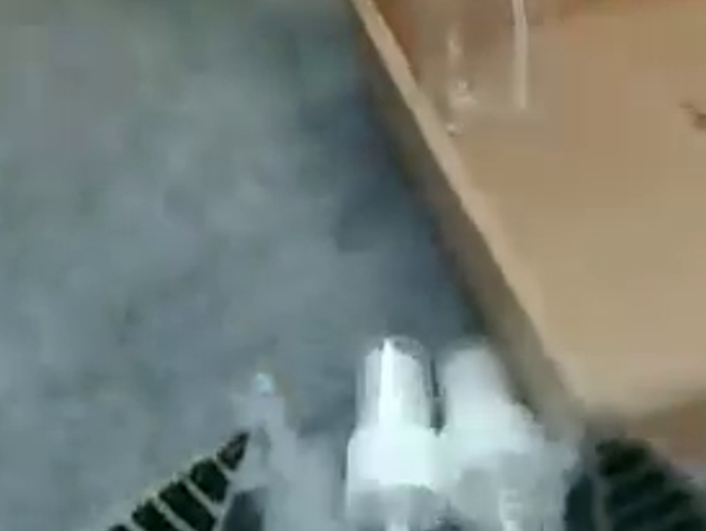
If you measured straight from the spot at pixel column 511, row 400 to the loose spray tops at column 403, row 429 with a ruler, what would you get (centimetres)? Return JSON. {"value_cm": 2.6}
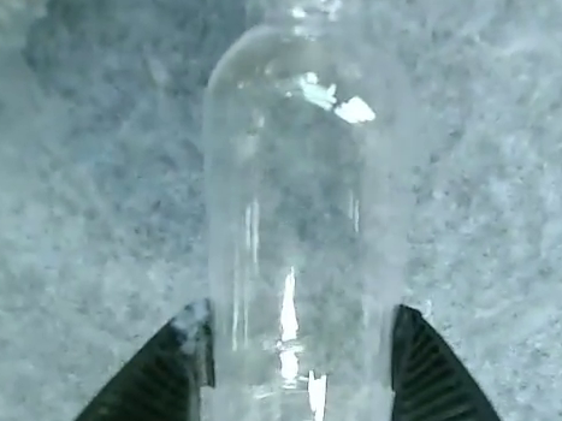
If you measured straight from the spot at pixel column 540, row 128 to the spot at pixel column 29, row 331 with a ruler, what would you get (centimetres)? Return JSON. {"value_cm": 13.5}
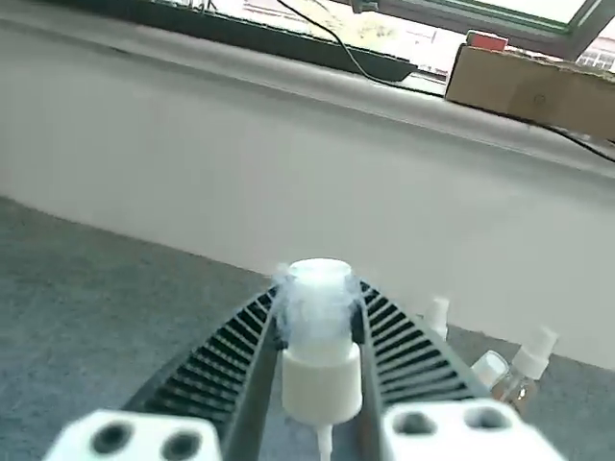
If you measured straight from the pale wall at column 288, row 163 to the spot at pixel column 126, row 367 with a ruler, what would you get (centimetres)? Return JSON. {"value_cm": 26.6}
